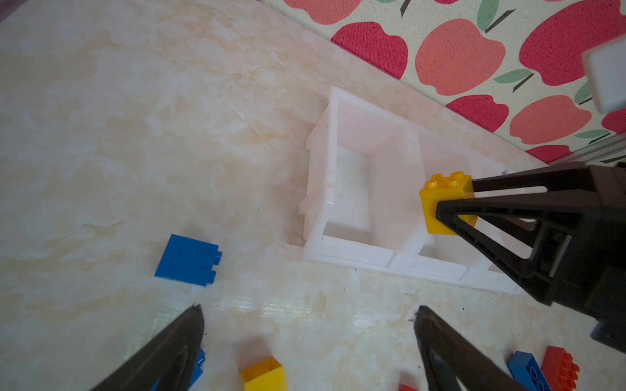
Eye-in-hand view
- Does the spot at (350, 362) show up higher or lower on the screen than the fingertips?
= lower
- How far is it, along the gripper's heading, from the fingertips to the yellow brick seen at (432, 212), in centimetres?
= 9.9
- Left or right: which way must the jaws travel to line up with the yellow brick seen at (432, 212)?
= right
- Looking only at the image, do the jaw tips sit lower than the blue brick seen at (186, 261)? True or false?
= true
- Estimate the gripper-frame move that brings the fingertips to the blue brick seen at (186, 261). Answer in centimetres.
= left: 9.7, down: 3.9, forward: 7.5
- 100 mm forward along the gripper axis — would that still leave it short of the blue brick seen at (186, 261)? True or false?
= false
